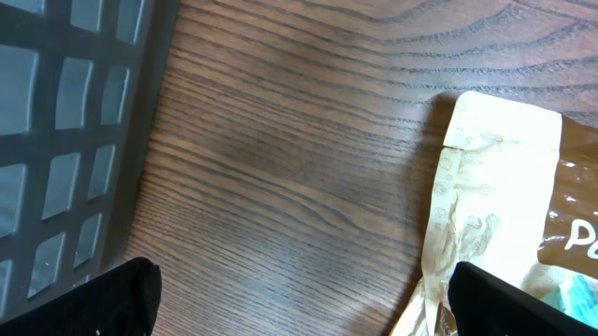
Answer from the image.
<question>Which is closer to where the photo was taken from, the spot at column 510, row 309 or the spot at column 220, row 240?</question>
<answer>the spot at column 510, row 309</answer>
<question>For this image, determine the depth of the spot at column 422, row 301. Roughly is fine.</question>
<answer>18 cm</answer>
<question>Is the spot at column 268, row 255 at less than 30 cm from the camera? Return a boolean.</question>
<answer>true</answer>
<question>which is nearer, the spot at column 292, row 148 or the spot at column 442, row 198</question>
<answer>the spot at column 442, row 198</answer>
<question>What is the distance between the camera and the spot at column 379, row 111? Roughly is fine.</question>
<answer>16 cm</answer>
